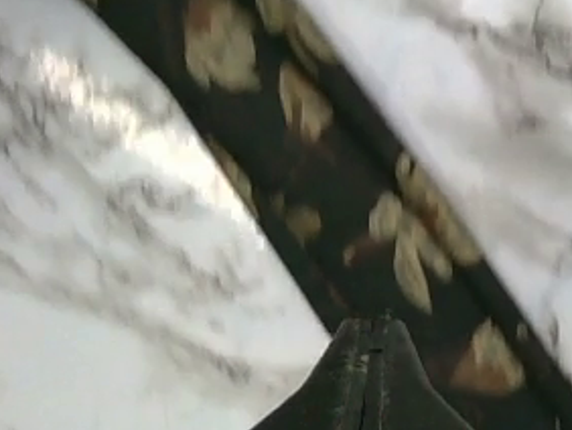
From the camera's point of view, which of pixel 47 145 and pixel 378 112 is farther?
pixel 47 145

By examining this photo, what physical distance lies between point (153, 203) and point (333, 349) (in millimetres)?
132

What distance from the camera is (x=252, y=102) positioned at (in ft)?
0.742

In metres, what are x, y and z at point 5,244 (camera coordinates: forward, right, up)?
(0.260, -0.085, -0.009)

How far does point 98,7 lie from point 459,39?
0.331ft

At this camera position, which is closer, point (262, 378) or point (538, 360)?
point (538, 360)

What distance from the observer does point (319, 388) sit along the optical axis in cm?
10.7

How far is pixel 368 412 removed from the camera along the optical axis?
3.82 inches

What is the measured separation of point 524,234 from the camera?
0.741 ft

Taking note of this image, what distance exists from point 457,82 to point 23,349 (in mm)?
161

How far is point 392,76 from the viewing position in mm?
224

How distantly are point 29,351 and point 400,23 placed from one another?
0.513 ft

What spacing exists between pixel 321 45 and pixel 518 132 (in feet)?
0.198

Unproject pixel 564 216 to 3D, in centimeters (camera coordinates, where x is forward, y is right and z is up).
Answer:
(22.2, 8.1, 0.0)

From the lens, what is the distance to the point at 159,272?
25.2 cm

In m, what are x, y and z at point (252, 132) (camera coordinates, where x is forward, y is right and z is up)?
(0.228, -0.009, 0.023)

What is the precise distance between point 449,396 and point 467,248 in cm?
4.3

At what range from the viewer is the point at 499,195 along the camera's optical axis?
225 mm

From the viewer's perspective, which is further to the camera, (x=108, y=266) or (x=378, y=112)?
(x=108, y=266)

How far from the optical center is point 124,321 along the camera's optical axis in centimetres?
25.8

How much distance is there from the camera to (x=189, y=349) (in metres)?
0.256
